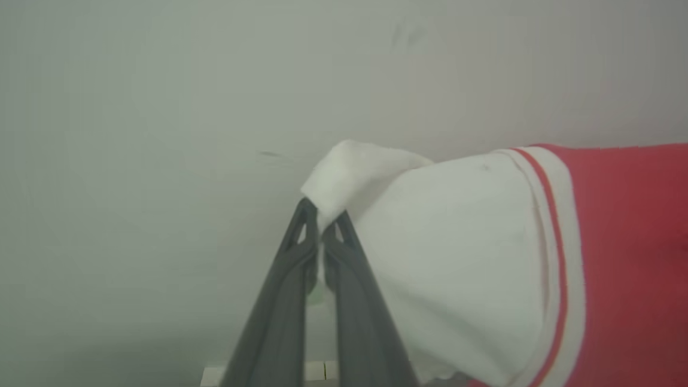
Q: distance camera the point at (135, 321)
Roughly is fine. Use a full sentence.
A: From the viewpoint of this photo, the point at (135, 321) is 0.34 metres away.
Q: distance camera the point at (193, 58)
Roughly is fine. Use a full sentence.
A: From the viewpoint of this photo, the point at (193, 58) is 0.22 metres away.
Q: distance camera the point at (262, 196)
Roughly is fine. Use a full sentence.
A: From the viewpoint of this photo, the point at (262, 196) is 0.29 metres away.
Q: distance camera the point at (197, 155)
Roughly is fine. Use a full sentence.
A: From the viewpoint of this photo, the point at (197, 155) is 0.26 metres away.
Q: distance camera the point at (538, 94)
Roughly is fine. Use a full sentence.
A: From the viewpoint of this photo, the point at (538, 94) is 0.25 metres away.
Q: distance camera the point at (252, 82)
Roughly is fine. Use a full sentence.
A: From the viewpoint of this photo, the point at (252, 82) is 0.24 metres away.
